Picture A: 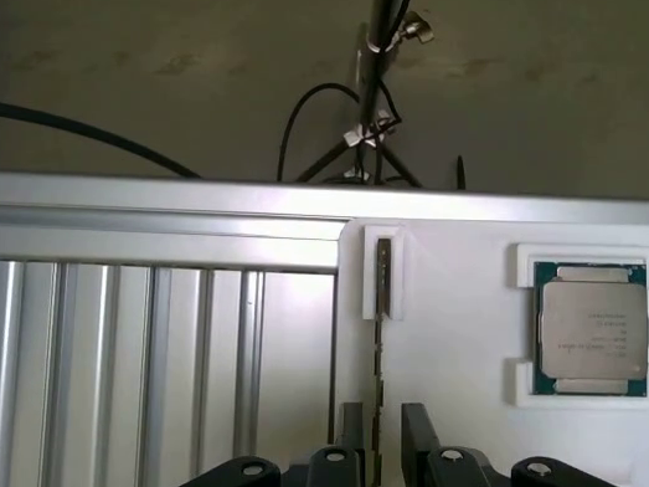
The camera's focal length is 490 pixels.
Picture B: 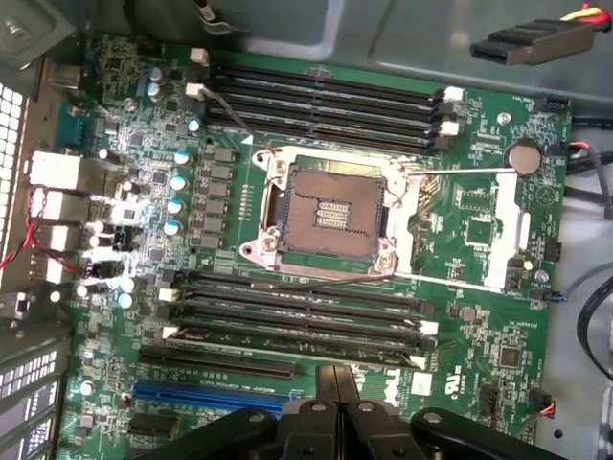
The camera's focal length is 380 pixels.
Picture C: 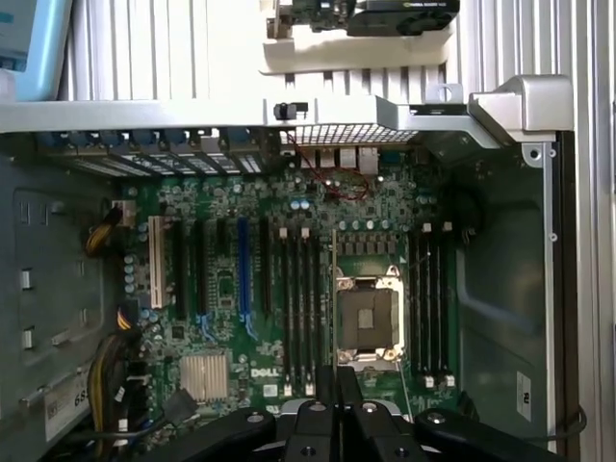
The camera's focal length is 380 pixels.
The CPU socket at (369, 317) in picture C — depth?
Roughly 37.3 cm

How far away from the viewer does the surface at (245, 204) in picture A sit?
Roughly 21.3 cm

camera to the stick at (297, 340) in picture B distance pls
Roughly 21.9 cm

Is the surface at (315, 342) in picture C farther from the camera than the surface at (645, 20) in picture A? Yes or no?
No

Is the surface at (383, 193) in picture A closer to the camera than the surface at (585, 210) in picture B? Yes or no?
Yes

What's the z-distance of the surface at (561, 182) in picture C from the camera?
Roughly 22.4 cm

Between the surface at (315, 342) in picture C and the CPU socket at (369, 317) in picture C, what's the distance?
Roughly 5.8 cm

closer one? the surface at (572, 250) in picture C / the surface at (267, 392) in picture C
The surface at (572, 250) in picture C

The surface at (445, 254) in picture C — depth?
Roughly 37.3 cm

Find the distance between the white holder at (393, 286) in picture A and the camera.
Roughly 18.0 cm

